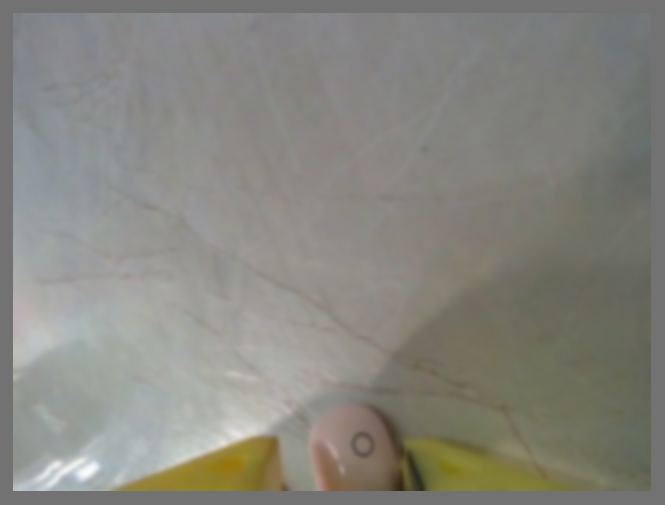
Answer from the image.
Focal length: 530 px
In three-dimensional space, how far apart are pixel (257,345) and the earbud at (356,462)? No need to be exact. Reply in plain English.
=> A straight line from pixel (257,345) to the earbud at (356,462) would be 3 cm long.
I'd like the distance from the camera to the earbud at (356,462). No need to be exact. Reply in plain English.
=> Along the camera's viewing axis, the earbud at (356,462) is 10 cm out.
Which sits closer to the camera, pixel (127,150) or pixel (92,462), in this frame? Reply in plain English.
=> Between pixel (127,150) and pixel (92,462), the one more in the foreground is pixel (127,150).
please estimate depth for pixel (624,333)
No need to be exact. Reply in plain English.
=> From where the picture was taken, pixel (624,333) is about 7 cm away.
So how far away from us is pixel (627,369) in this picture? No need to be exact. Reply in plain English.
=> The camera sees pixel (627,369) at a depth of 7 cm.
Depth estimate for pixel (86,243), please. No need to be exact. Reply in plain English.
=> The distance from the camera to pixel (86,243) is 15 cm.
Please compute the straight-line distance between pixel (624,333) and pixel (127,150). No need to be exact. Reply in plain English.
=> The vector from pixel (624,333) to pixel (127,150) has a length of 11 cm.
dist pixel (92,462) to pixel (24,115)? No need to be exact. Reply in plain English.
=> From pixel (92,462) to pixel (24,115) it is 13 cm.
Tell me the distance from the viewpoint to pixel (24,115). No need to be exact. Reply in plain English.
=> The estimated depth of pixel (24,115) from the camera is 15 cm.
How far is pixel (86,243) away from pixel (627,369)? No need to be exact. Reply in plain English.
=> In the real scene, pixel (86,243) and pixel (627,369) are separated by 14 cm, point to point.
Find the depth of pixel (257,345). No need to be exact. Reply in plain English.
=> The camera is separated from pixel (257,345) by 12 cm.
